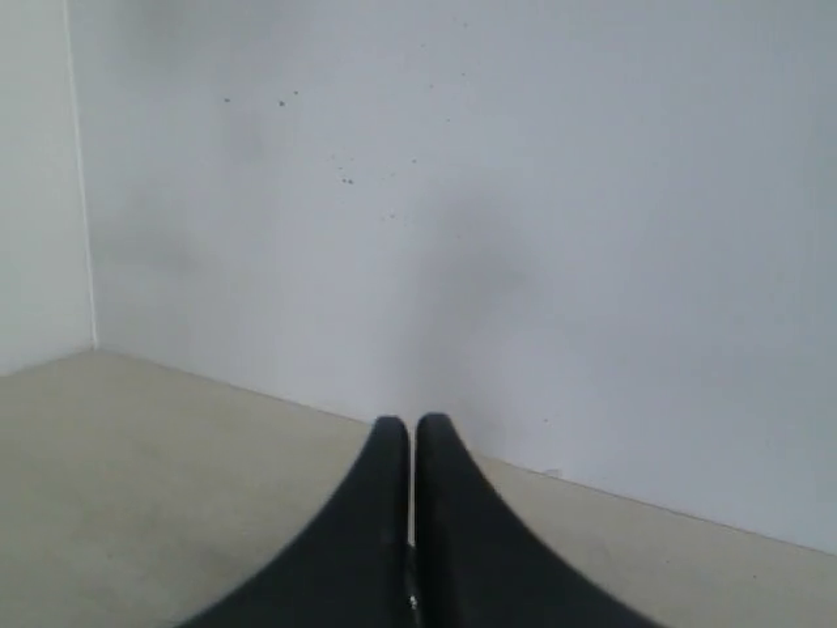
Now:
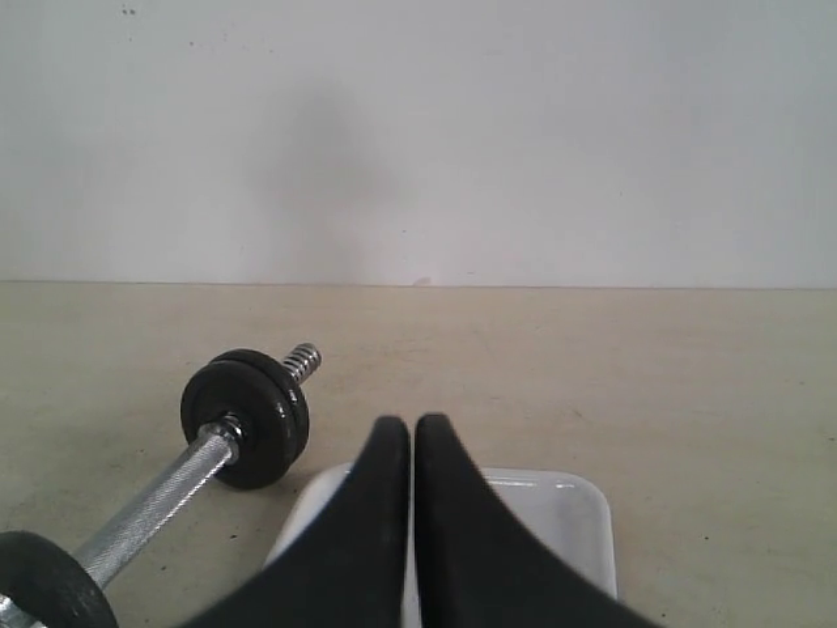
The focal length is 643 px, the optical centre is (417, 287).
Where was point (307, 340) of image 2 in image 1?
hidden
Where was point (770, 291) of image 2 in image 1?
out of view
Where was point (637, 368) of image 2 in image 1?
out of view
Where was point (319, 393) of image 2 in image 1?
hidden
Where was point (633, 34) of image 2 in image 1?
[814, 291]
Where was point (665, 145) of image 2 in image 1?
[834, 400]
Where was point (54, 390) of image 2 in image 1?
[207, 501]
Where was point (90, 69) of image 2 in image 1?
[301, 221]
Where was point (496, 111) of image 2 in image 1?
[659, 329]
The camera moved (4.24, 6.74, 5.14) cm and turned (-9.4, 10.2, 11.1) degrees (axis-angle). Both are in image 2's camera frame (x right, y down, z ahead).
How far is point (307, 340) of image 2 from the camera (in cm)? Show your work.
Same point in image 1: hidden, so can't triangulate
Depth by eye ≈ 66.7 cm
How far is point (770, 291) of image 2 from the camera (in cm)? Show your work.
Same point in image 1: out of view, so can't triangulate
Depth by eye ≈ 65.2 cm
